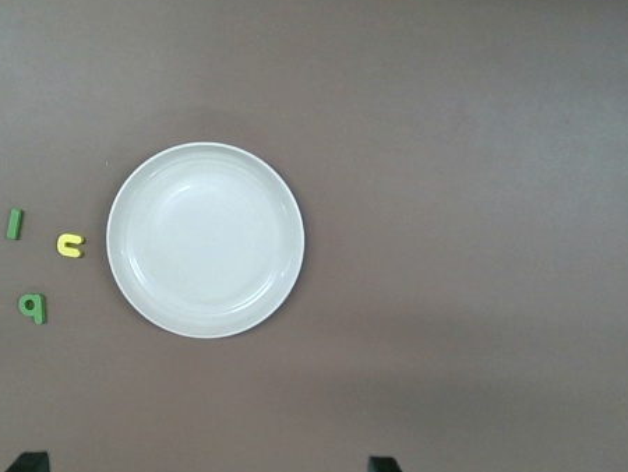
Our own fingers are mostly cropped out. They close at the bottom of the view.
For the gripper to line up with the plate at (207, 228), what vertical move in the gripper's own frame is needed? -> Up 58mm
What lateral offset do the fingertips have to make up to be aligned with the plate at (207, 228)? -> Left 29mm
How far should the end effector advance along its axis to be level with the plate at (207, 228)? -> About 405mm
